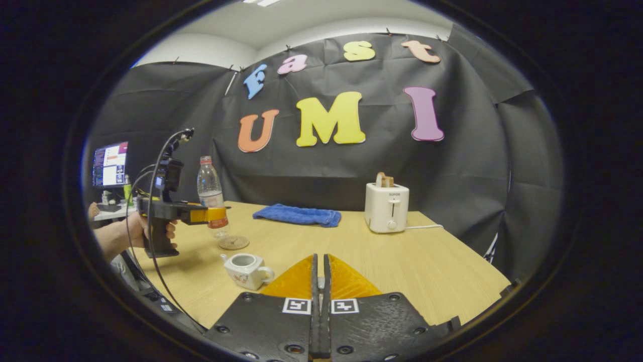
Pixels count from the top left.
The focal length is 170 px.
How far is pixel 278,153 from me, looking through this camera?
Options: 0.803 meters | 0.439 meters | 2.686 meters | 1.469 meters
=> 0.803 meters
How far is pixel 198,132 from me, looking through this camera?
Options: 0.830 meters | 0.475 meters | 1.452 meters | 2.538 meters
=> 0.830 meters
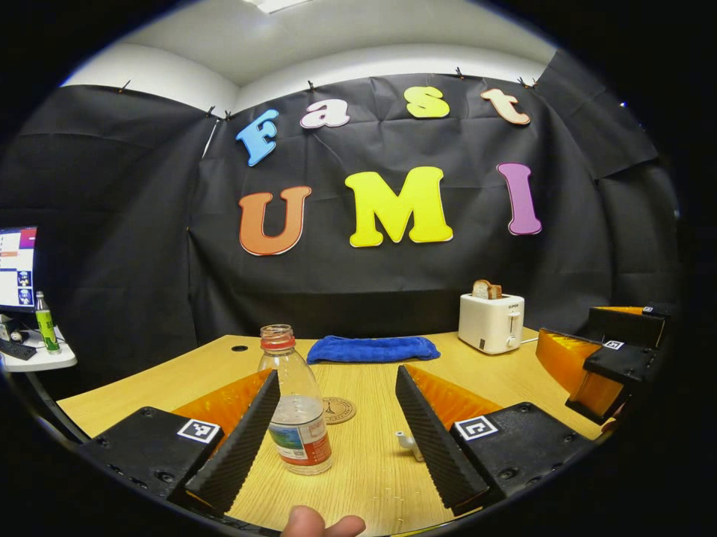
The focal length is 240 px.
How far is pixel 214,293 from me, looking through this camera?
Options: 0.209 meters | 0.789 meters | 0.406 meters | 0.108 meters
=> 0.789 meters
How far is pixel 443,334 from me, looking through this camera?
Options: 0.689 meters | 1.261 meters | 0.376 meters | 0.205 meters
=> 0.689 meters
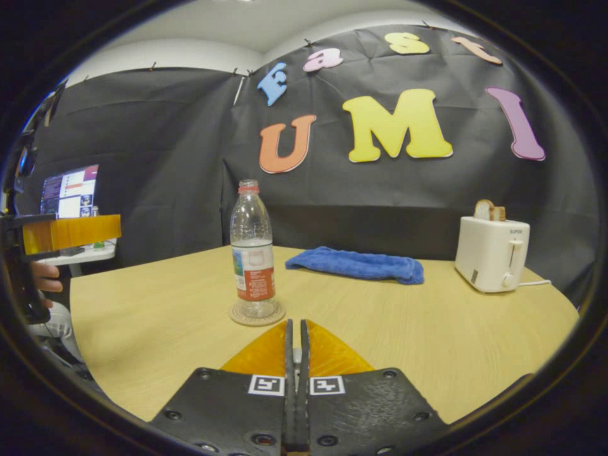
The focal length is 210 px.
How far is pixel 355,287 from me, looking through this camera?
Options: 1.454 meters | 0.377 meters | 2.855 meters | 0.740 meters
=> 0.377 meters
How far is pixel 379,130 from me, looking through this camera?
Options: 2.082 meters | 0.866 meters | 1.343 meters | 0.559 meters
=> 0.559 meters
